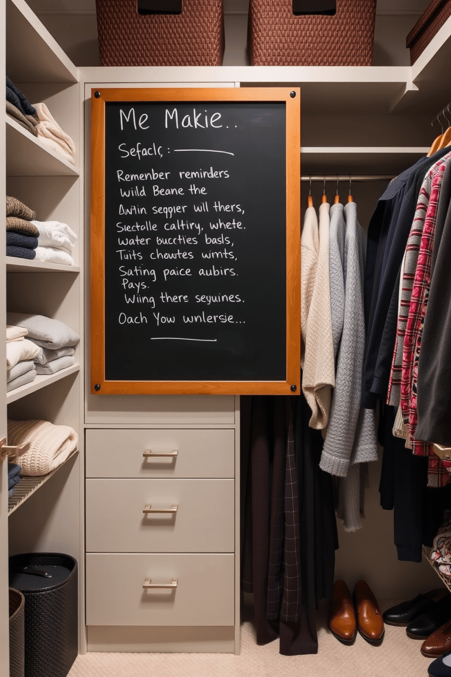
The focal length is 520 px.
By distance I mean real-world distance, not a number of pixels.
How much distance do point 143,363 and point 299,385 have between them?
54 centimetres

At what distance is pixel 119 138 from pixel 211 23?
492 mm

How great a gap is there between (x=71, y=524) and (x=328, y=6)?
1.98 metres

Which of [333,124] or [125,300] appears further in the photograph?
[333,124]

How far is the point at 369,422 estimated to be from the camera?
1.77m

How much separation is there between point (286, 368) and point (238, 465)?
1.25 feet

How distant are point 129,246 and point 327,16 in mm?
1025

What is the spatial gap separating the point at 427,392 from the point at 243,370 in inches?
28.3

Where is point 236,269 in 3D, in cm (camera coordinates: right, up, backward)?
(4, 24, -177)

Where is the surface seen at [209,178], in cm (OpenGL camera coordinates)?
(-5, 55, -175)

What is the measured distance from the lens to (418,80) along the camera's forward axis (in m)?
1.69

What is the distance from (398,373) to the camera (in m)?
1.37

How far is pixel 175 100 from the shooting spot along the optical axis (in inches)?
67.4

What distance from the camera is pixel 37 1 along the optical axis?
2.03 m

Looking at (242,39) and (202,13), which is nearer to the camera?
(202,13)

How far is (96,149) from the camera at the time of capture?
174 centimetres

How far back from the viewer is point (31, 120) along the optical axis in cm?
146

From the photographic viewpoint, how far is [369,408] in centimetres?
162

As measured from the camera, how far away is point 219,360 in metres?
1.78

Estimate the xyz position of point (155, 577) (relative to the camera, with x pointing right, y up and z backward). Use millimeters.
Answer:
(-246, -834, -1838)
